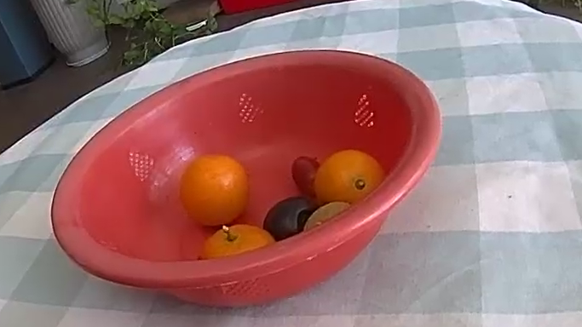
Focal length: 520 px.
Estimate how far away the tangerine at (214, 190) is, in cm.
27.9
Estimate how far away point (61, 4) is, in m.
2.10
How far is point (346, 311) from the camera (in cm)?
22.3
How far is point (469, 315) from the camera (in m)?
0.20
